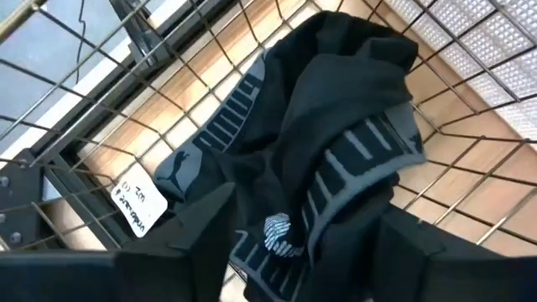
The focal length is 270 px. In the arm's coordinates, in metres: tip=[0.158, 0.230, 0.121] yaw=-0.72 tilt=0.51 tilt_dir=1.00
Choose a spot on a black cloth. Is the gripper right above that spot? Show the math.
Black cloth: at (336, 126)
Going straight down, the gripper lands at: (295, 200)
Gap right in the image ≈ 0.014 m
Gap up in the image ≈ 0.025 m
Image right, in the arm's axes = (cos(yaw), sin(yaw)) = (cos(-0.72), sin(-0.72)) = (0.752, -0.659)
Image up, in the arm's axes = (-sin(yaw), cos(yaw)) = (0.659, 0.752)
Move = gap right · image right + gap up · image up = 0.014 · (0.752, -0.659) + 0.025 · (0.659, 0.752) = (0.027, 0.010) m
New position = tip + move = (0.158, 0.230) + (0.027, 0.010) = (0.185, 0.240) m
Length of the move = √(0.027² + 0.010²) = 0.029 m
Lined up (within 0.02 m)? 0.029 ≥ 0.02, so no
